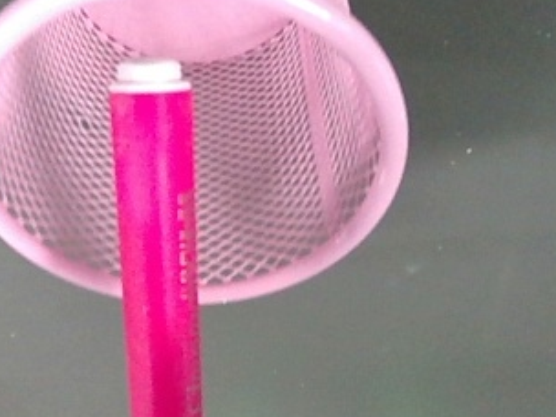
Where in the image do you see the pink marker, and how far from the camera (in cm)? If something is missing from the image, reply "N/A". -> (156, 339), 12.9 cm
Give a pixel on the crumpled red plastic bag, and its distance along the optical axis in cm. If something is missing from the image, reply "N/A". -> N/A
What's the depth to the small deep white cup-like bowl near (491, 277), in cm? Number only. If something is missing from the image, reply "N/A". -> N/A
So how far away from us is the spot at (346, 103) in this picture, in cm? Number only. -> 16.5
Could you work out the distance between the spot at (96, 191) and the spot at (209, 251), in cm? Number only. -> 3.3
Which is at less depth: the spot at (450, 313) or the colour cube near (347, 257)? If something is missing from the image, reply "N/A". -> N/A
